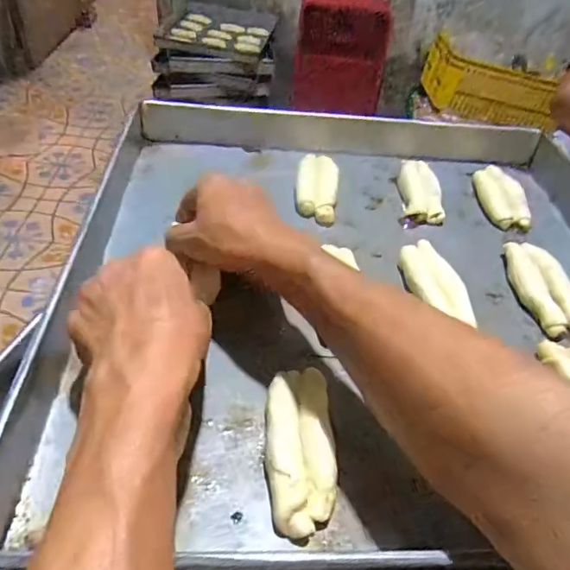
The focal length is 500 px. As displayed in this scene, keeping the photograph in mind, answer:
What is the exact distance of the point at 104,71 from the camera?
253.0 centimetres

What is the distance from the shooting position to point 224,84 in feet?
6.357

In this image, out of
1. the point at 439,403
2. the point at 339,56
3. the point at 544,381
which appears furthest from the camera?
the point at 339,56

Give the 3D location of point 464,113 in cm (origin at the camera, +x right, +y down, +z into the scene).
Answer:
(74.2, -70.9, 204.9)

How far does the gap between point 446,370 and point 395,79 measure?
245.1 centimetres

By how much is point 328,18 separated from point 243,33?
0.476 m

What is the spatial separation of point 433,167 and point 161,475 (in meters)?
0.468

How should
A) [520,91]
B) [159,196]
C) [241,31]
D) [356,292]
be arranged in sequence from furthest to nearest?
1. [241,31]
2. [520,91]
3. [159,196]
4. [356,292]

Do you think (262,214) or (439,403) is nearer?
(439,403)

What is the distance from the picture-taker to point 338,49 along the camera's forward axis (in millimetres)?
2406

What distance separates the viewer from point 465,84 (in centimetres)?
200.2

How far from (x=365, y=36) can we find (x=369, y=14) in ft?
0.309

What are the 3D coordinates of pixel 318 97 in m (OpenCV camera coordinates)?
(0.169, -0.954, 2.513)

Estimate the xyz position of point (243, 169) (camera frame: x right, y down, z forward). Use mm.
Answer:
(-45, -125, 536)

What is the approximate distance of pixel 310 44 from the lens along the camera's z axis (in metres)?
2.402

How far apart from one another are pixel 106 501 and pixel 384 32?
2555 millimetres

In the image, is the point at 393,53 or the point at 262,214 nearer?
the point at 262,214

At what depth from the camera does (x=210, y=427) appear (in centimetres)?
31.5

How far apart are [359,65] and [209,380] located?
2403mm

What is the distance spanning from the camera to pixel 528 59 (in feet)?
7.189

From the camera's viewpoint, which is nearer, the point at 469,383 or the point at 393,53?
the point at 469,383

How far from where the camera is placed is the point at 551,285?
0.416 metres

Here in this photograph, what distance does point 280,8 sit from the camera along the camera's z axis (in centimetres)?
234.4
